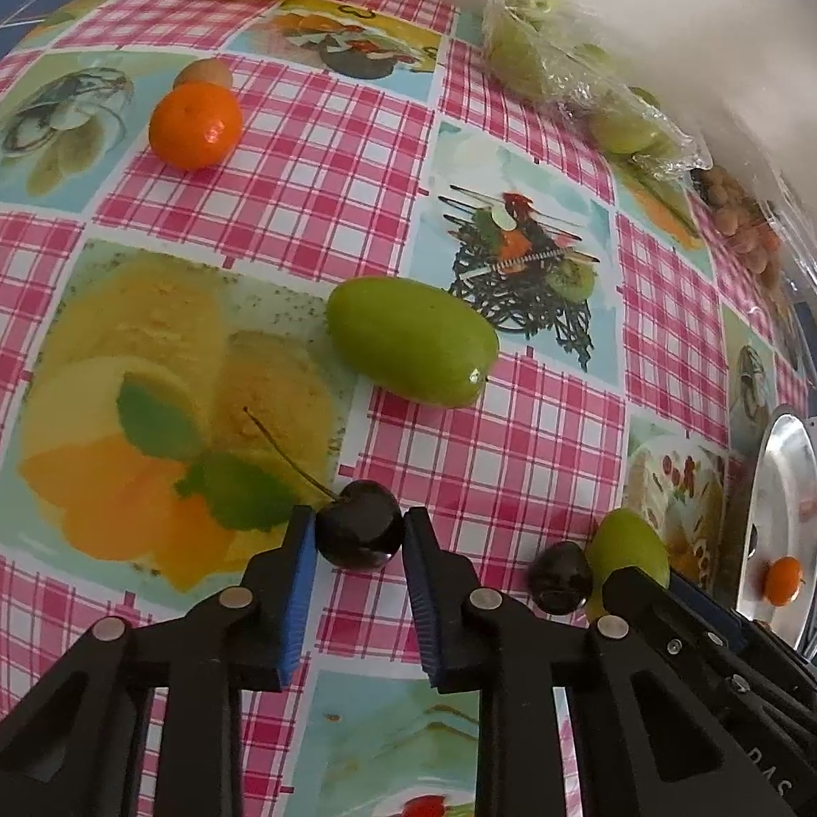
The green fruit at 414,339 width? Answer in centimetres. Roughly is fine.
3 cm
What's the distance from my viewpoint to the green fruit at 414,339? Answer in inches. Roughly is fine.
5 in
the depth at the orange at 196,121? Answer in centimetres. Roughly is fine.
12 cm
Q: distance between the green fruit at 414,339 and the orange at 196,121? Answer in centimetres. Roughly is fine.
11 cm
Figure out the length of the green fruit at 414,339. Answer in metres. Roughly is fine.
0.05 m
